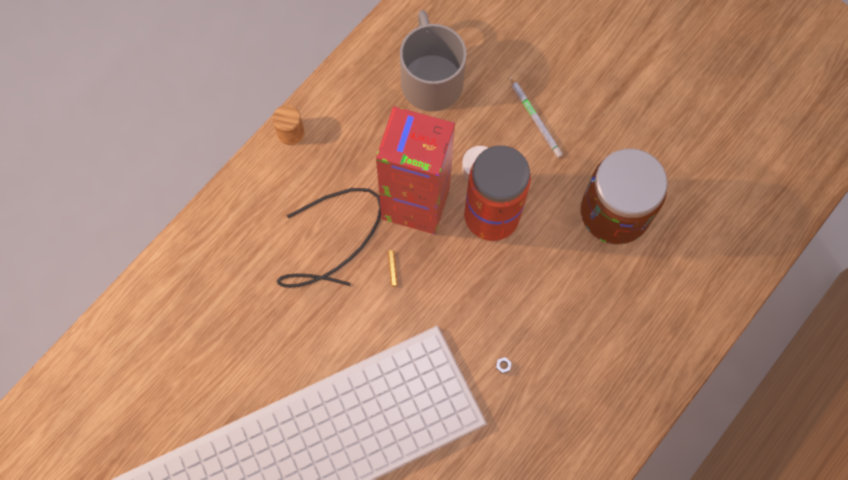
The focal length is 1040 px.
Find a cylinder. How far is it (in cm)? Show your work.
Location: (288, 124)
Edge pixels: (283, 105), (294, 144)
Size in pixels = sqrt((294 - 283)^2 + (144 - 105)^2) = 41 px
Physical size ≈ 5.2 cm
Depth = focal length * physical size / size in pixels = 1040 * 5.2 / 41 = 131.9 cm
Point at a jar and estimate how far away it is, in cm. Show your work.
Location: (624, 196)
Edge pixels: (590, 179), (657, 213)
Size in pixels = sqrt((657 - 590)^2 + (213 - 179)^2) = 75 px
Physical size ≈ 8.7 cm
Depth = focal length * physical size / size in pixels = 1040 * 8.7 / 75 = 120.6 cm
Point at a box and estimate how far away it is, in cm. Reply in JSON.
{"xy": [415, 169], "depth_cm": 109.5}
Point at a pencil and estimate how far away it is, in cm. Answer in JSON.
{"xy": [536, 119], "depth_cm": 132.4}
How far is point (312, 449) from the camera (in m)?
1.19
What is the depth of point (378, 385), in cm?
121.0
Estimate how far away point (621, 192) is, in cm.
118.6
